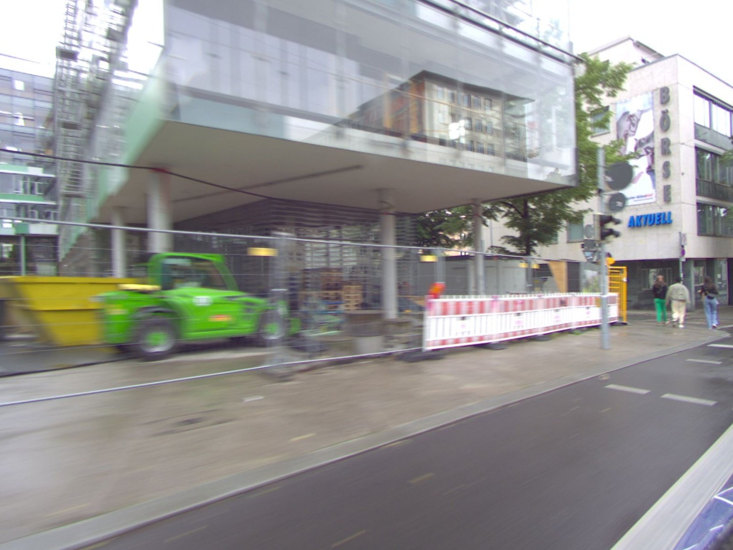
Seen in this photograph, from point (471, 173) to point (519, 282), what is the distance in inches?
510

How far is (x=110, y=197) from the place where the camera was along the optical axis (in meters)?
15.8

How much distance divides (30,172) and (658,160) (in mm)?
67415

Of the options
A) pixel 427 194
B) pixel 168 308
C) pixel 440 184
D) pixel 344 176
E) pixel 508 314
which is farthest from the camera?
pixel 427 194

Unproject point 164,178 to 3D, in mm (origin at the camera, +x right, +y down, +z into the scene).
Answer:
(-5845, -2677, 13167)

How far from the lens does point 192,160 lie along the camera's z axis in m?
11.2

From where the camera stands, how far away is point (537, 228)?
21.2 m

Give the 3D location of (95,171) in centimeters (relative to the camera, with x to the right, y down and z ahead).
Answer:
(-1042, -383, 1750)

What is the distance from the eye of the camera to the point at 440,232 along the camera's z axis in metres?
28.5

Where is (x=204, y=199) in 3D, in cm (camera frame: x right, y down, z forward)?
(-595, -267, 1675)

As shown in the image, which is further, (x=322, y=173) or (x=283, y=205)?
(x=283, y=205)

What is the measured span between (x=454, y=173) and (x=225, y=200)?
871 centimetres

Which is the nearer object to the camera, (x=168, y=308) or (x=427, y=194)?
(x=168, y=308)

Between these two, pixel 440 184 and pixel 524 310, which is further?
pixel 440 184

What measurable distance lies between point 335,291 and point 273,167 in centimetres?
506

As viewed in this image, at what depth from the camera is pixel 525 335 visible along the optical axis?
1121 centimetres

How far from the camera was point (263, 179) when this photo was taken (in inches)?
535

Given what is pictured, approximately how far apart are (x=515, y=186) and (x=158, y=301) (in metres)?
12.4

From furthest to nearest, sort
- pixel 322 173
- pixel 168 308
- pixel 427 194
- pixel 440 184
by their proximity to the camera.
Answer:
pixel 427 194, pixel 440 184, pixel 322 173, pixel 168 308

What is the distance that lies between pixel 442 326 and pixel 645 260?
924 inches

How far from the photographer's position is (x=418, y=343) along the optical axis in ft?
31.6

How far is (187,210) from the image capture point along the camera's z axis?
19240mm

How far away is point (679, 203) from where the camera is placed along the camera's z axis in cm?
2478
